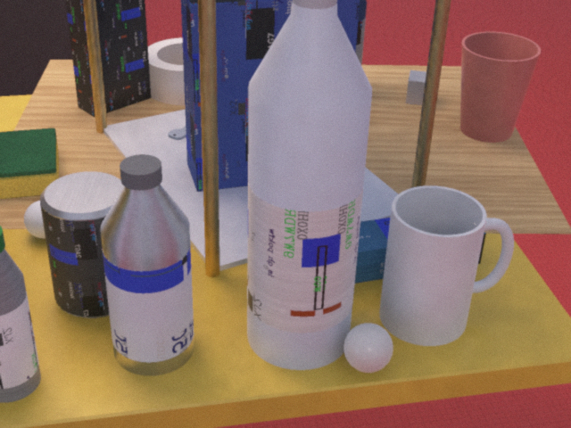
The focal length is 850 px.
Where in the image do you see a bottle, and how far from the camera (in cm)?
(305, 189), 60.0 cm

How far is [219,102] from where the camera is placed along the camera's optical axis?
858 mm

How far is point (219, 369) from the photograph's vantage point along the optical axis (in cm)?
69.3

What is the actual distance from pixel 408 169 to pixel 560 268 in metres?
1.01

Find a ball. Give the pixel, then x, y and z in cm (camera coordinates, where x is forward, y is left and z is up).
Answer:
(368, 348), at (67.1, -6.5, -10.6)

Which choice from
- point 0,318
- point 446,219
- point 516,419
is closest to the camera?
point 0,318

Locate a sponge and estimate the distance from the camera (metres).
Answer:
(28, 161), 0.900 metres

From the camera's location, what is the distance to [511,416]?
4.878ft

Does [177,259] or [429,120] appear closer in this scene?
[177,259]

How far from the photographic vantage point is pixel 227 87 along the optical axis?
2.794ft

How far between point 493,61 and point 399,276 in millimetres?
377

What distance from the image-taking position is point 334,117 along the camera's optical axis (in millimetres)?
572

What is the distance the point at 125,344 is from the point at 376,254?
246mm

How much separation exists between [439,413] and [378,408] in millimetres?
106

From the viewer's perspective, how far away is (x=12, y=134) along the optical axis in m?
0.95

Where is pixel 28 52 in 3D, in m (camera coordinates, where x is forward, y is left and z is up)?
(2.367, 0.718, 0.452)

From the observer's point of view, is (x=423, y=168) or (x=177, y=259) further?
(x=423, y=168)

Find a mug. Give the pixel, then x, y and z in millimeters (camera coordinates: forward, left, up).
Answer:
(436, 263), at (676, -121, -39)

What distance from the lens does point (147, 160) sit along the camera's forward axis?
0.62m

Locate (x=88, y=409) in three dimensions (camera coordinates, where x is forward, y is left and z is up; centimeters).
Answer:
(65.2, 15.1, -15.0)

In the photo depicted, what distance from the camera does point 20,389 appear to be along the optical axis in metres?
0.65
